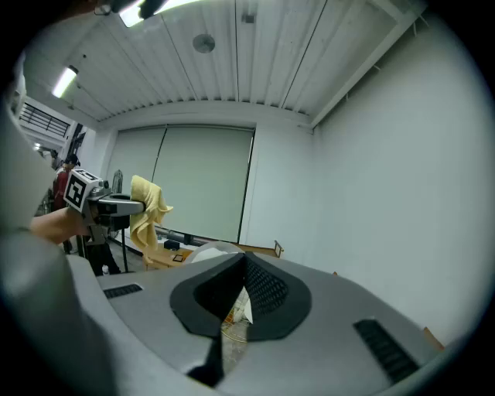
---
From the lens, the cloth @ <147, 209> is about 0.2 m away.
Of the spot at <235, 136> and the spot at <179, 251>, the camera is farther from the spot at <235, 136>.
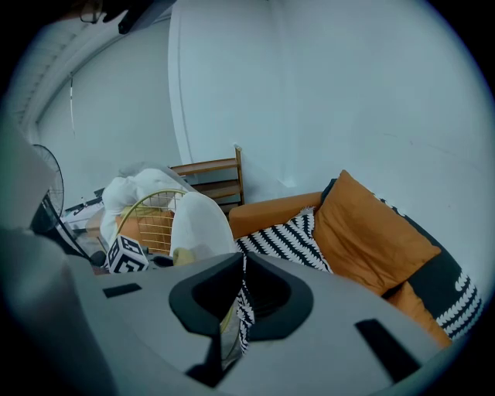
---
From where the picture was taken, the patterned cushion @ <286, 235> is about 0.6 m away.
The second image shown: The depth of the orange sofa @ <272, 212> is 0.6 m.
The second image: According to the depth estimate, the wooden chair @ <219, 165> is 0.9 m from the camera.
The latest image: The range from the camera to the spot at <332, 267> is 0.4 m.
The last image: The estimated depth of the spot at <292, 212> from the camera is 0.6 m.
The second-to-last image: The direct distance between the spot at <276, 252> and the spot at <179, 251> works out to 1.4 m.
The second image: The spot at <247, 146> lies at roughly 1.1 m from the camera.
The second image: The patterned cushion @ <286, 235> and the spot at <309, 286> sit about 0.6 m from each other.
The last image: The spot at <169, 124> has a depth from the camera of 0.9 m.
